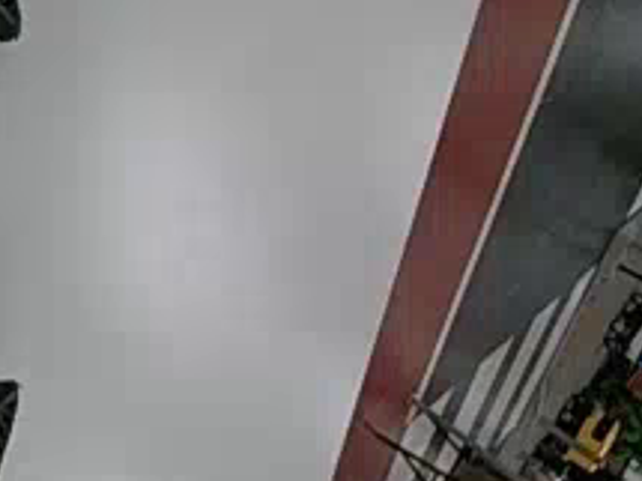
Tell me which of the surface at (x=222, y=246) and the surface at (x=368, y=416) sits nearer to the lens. surface at (x=222, y=246)
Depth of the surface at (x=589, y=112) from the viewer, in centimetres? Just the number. 384
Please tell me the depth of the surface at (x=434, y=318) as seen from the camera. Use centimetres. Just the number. 351
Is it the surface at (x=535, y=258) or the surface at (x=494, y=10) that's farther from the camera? surface at (x=535, y=258)
